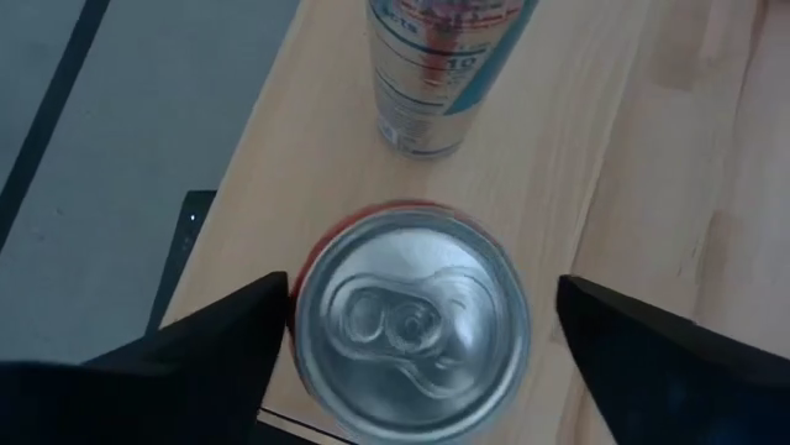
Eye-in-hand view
Horizontal move in the image needed to bring the shelf board located at column 557, row 161 to the red can located at column 414, row 324: left.
the shelf board located at column 557, row 161 is the destination; in depth from the camera, the red can located at column 414, row 324 goes farther
The shelf board located at column 557, row 161 is the target; the vertical direction the red can located at column 414, row 324 needs to travel in the image is up.
